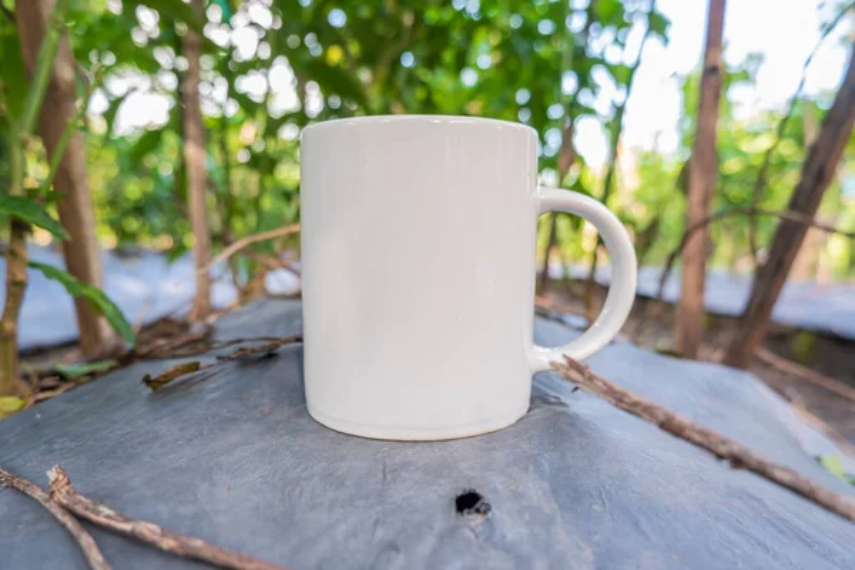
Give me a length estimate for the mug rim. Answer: I make the mug rim about 7.5cm.
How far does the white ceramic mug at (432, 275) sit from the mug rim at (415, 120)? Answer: About 5.1cm apart.
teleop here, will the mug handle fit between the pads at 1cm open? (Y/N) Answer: N
